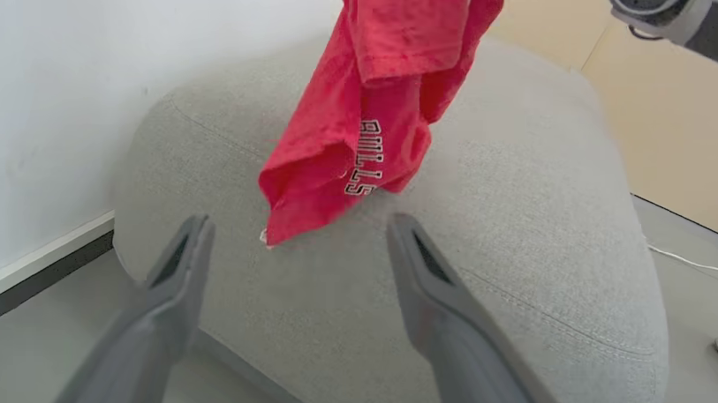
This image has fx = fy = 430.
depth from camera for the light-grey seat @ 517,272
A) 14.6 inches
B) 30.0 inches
A)
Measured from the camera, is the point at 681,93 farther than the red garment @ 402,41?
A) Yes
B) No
A)
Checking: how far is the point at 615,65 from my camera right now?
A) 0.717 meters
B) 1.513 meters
B)
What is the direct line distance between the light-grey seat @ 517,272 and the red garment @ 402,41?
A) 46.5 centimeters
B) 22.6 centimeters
B)
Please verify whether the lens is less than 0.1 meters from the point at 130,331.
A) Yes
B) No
A)
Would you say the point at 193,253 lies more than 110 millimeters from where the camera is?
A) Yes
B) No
B)
